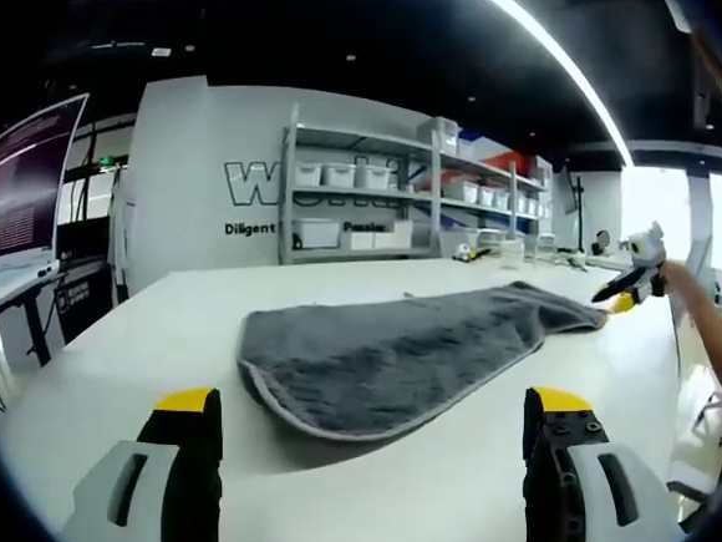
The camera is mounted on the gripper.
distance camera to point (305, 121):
2.60 m
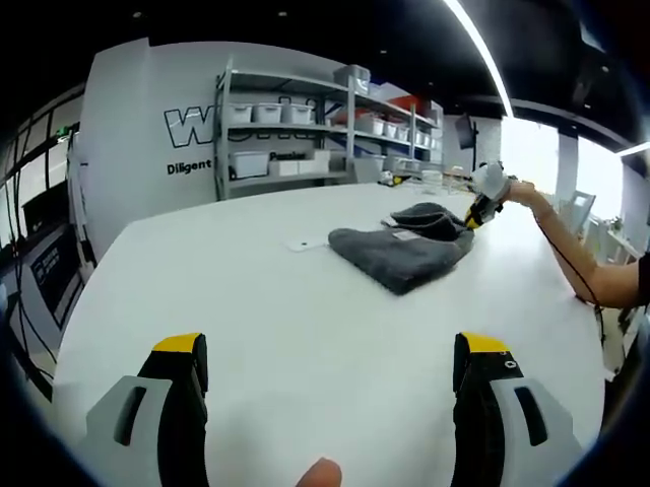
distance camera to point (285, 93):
2.31 m
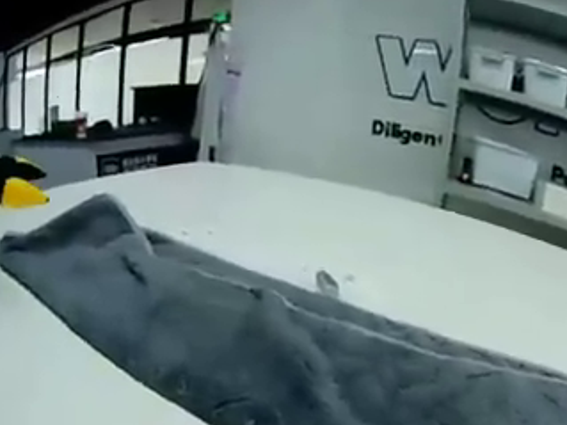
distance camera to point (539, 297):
0.43 m
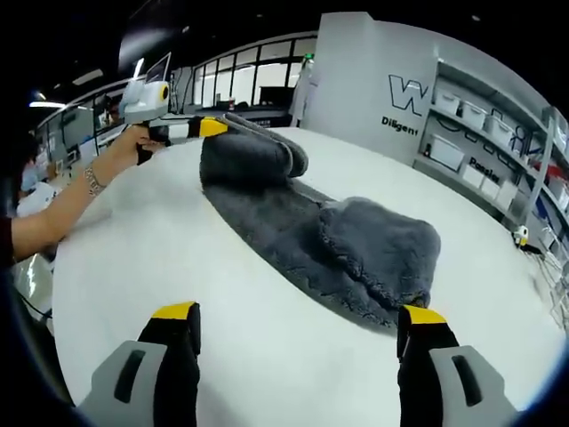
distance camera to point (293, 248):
0.22 m
